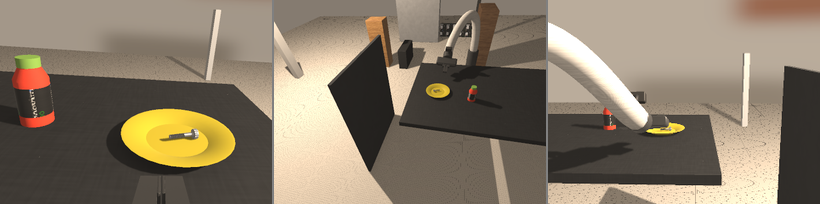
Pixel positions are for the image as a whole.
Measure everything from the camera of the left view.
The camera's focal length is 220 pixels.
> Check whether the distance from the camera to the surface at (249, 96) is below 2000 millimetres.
no
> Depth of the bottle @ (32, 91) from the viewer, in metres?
The depth is 0.323 metres.
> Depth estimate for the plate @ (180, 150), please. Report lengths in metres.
0.279 metres, roughly.
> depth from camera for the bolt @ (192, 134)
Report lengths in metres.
0.301 metres, roughly.
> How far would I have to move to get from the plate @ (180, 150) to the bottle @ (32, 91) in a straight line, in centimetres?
Roughly 21.4 centimetres in a straight line.
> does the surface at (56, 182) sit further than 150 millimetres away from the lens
yes
